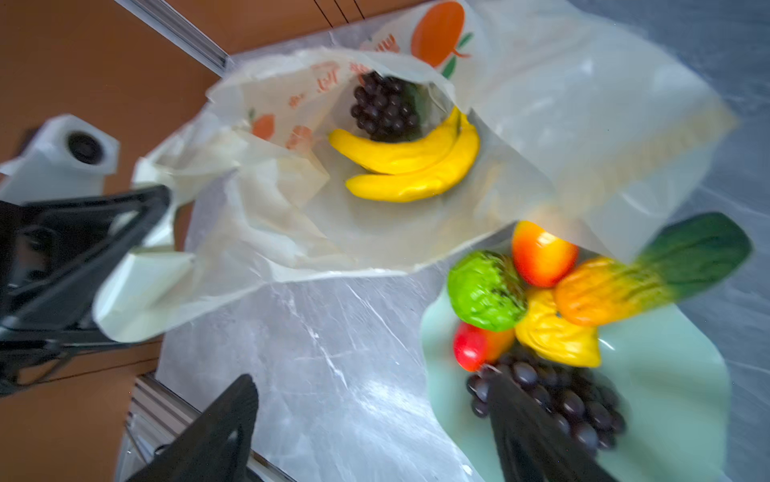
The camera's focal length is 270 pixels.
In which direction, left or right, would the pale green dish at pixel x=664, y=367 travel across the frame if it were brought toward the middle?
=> left
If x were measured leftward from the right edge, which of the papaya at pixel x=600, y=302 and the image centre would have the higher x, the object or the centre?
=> the centre
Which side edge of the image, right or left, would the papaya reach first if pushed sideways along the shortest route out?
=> right
